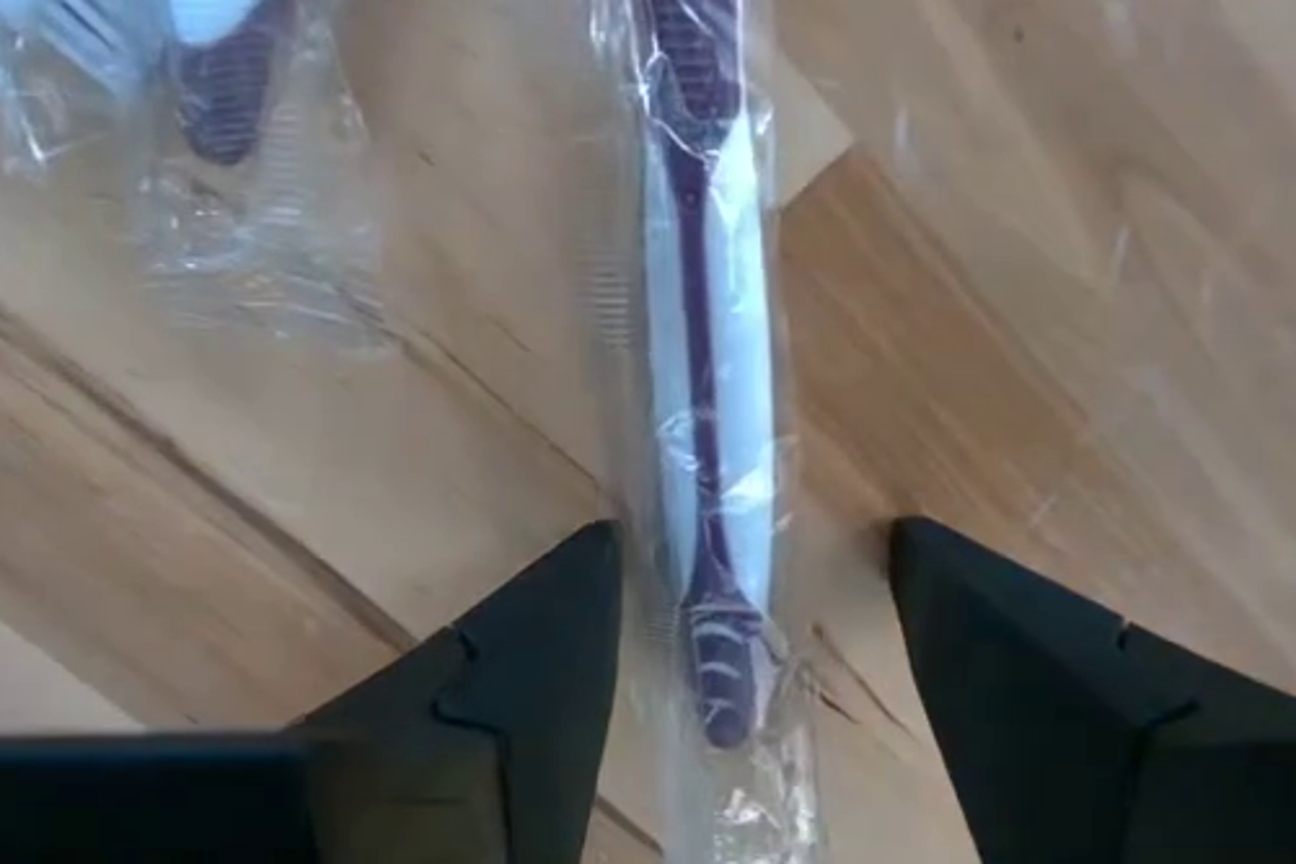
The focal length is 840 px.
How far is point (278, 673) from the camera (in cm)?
9.9
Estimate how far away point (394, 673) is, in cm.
6.5
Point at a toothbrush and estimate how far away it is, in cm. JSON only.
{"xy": [704, 200], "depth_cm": 8.1}
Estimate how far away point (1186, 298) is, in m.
0.079
